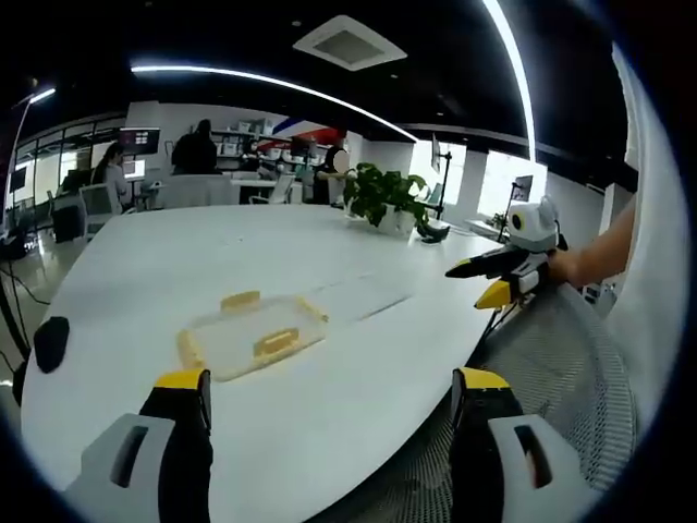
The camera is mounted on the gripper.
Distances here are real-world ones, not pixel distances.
Find the distance between the spot at pixel [237, 240] and the spot at pixel [272, 157]. Round it. Answer: Looks like 14 ft.
Tell me the distance from the camera to the spot at pixel [328, 90]. Round it. Answer: Estimated at 12 ft.
The spot at pixel [216, 108] is how far from the spot at pixel [208, 277]? Round it. Answer: Straight line: 16 ft.
Does the camera see the spot at pixel [237, 240] from a shorter distance than the spot at pixel [272, 157]? Answer: Yes
